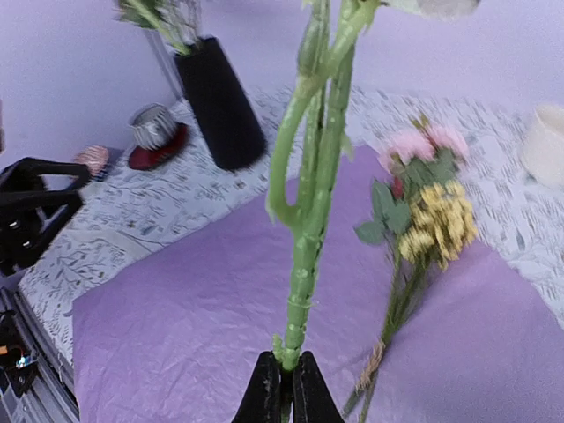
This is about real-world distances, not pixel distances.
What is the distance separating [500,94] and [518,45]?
0.107 metres

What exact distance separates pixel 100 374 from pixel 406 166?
48.2 centimetres

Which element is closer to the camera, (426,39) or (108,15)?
(426,39)

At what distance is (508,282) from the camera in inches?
10.18

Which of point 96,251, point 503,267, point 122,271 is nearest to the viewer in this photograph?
point 503,267

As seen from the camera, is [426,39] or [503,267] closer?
[503,267]

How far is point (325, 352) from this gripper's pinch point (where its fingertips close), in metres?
0.204

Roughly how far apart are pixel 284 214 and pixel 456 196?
0.299 m

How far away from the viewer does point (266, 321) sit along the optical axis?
31.1cm

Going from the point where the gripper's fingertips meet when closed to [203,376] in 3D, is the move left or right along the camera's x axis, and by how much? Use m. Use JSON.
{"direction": "left", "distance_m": 0.087}

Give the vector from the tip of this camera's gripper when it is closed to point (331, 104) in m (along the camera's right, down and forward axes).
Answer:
(0.008, -0.072, -0.040)

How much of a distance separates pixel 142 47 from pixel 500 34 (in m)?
0.843

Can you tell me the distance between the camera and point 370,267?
1.064ft

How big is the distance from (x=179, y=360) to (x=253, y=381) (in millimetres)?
280

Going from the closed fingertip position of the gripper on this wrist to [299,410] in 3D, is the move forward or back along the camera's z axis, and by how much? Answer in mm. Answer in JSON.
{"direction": "back", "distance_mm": 27}

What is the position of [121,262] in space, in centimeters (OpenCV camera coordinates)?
(-25.9, 8.4, 42.7)

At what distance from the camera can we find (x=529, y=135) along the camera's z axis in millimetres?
328

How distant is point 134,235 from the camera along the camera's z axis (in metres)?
0.460

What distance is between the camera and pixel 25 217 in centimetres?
18.0

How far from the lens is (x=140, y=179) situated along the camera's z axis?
571 mm

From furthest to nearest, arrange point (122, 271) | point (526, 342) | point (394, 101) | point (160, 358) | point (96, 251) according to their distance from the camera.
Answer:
1. point (394, 101)
2. point (96, 251)
3. point (122, 271)
4. point (160, 358)
5. point (526, 342)

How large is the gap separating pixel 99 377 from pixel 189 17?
55.1 centimetres

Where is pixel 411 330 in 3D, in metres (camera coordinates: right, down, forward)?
(0.127, 0.120, 0.262)

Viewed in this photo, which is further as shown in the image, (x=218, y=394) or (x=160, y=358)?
(x=160, y=358)

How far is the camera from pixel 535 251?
270 mm

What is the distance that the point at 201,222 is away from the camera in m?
0.439

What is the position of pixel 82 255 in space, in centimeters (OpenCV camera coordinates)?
(-36.9, 8.3, 46.3)
